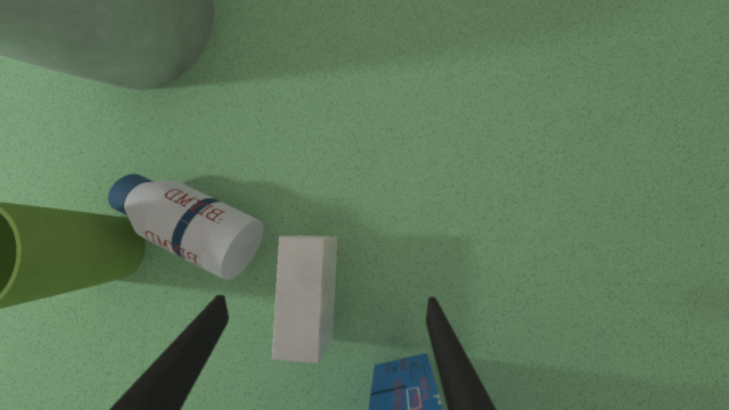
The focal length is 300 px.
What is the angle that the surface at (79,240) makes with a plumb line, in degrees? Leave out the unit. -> 3
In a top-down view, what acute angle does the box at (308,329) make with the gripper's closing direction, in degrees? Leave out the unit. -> 89
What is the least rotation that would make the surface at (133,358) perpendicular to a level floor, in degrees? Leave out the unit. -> 90
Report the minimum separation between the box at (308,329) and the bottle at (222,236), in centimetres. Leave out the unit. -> 2.6
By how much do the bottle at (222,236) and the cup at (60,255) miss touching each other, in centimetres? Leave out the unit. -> 1.0
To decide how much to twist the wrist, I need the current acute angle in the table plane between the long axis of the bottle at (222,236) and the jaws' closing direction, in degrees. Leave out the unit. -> 24
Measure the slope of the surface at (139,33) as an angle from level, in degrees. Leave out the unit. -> 78
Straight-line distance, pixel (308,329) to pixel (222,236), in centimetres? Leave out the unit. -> 7.9
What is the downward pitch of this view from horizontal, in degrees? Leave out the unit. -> 83
